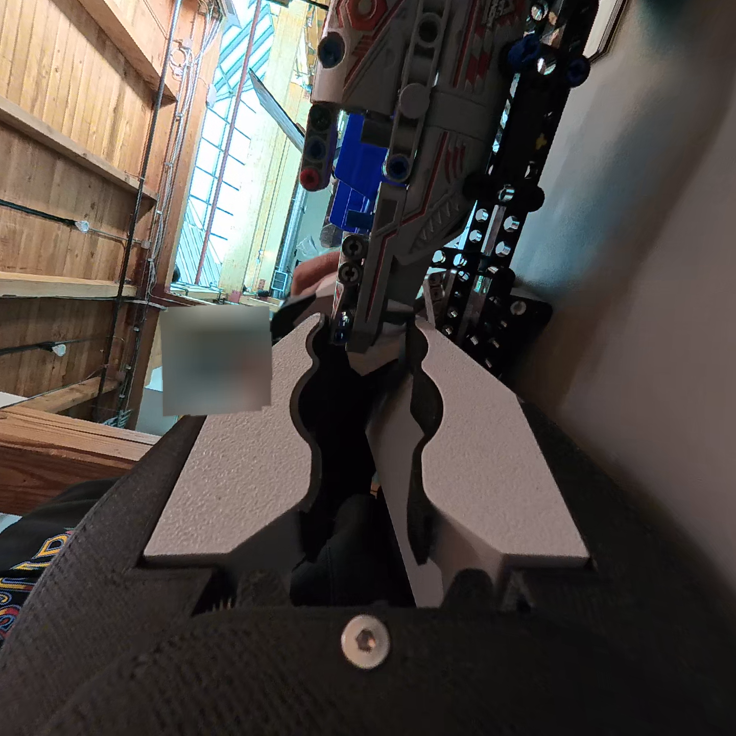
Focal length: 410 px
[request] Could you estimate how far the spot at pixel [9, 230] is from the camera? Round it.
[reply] 338 cm
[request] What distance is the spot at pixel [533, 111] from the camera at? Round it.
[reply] 11 cm
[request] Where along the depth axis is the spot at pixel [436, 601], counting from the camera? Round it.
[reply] 17 cm
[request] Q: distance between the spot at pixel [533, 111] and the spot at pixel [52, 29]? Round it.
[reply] 484 cm
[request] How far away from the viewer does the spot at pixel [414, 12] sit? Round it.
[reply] 10 cm
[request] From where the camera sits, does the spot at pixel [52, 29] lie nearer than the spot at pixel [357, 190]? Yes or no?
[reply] No
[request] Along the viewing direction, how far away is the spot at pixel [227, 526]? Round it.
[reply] 7 cm
